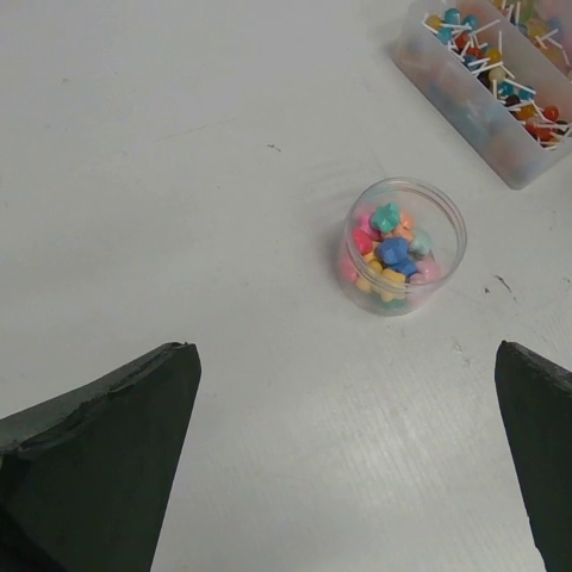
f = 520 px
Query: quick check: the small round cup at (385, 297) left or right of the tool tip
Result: Right
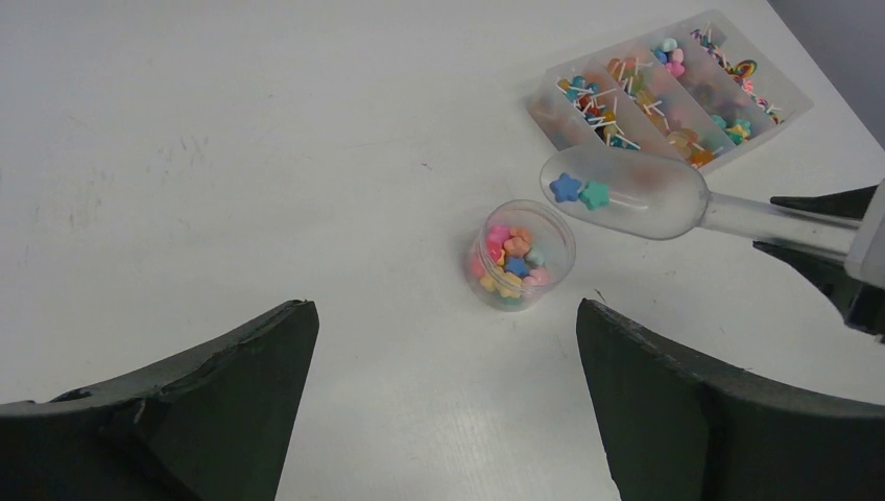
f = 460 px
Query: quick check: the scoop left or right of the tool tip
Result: Right
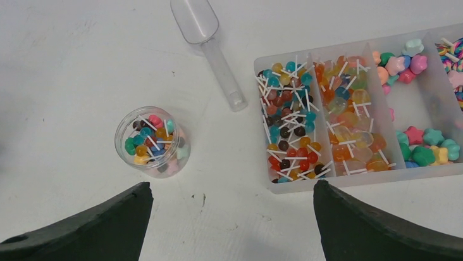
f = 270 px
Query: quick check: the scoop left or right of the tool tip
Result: Left
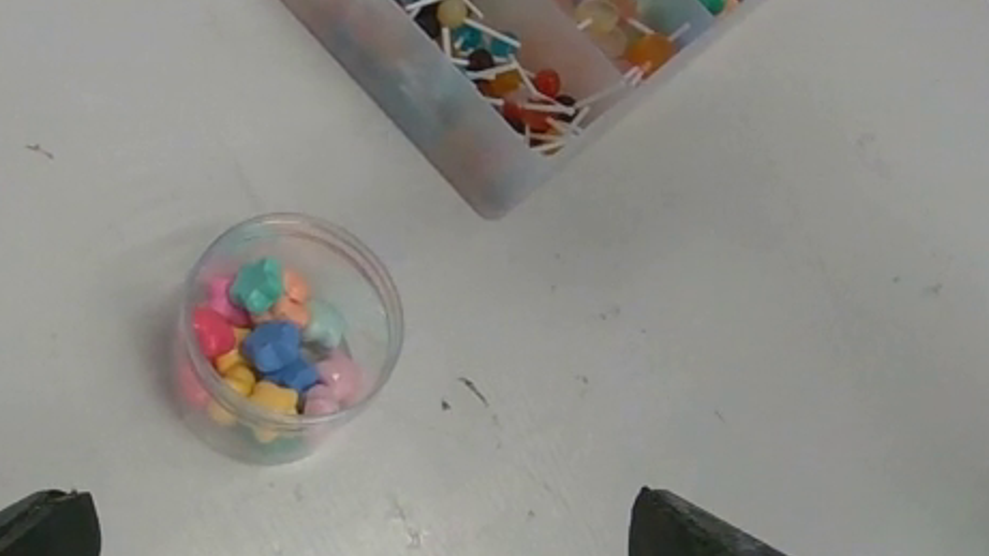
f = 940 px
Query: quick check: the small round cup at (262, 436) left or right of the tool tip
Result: Left
